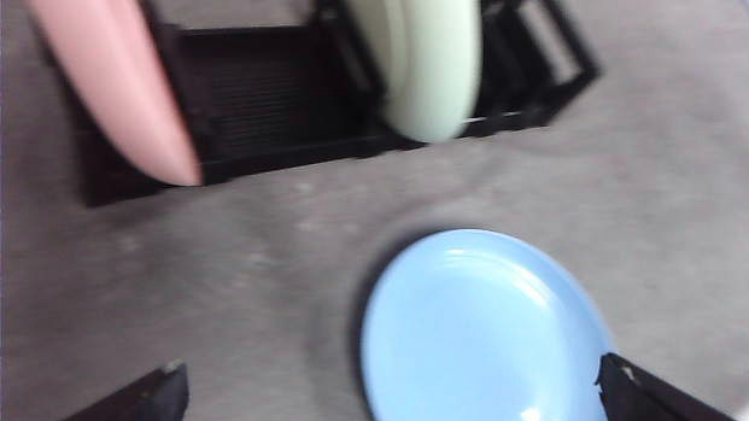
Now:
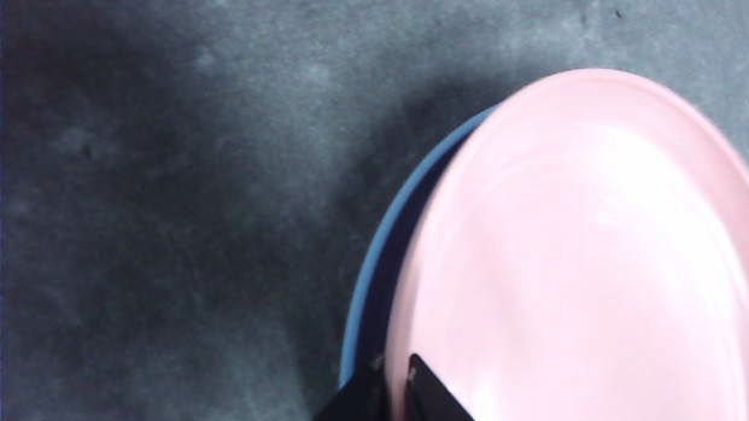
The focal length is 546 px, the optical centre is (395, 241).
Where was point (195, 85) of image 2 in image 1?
[300, 235]
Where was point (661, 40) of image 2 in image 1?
[523, 203]
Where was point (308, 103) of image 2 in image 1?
[346, 241]
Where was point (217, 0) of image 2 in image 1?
[307, 201]
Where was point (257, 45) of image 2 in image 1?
[324, 218]
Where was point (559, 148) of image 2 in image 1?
[461, 256]
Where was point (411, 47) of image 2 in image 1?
[392, 214]
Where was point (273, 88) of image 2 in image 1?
[331, 235]
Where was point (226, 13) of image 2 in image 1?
[311, 206]
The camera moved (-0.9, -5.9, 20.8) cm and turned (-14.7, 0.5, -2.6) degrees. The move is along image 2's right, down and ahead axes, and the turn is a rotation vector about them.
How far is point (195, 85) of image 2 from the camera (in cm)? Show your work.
In image 1: (300, 235)
Lens distortion: small
Without the rotation = (300, 235) rotated by (14.7, -0.5, 2.6) degrees = (295, 87)
Shift in x = 295 − 195 = 100 px
Pixels from centre = 295 − 395 = -100 px
Depth = (focal length × move right − pixels from centre × move ahead) ÷ shift = (546 × (-0.9) − (-100) × 20.8) ÷ 100 = (-491.4 − (-2080)) ÷ 100 = 1588.6 ÷ 100 = 15.9 cm
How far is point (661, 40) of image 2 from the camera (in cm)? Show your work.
In image 1: (523, 203)
Lens distortion: small
Without the rotation = (523, 203) rotated by (14.7, -0.5, 2.6) degrees = (529, 63)
Shift in x = 529 − 661 = -132 px
Pixels from centre = 529 − 395 = 134 px
Depth = (focal length × move right − pixels from centre × move ahead) ÷ shift = (546 × (-0.9) − 134 × 20.8) ÷ (-132) = (-491.4 − 2787.2) ÷ (-132) = -3278.6 ÷ (-132) = 24.8 cm
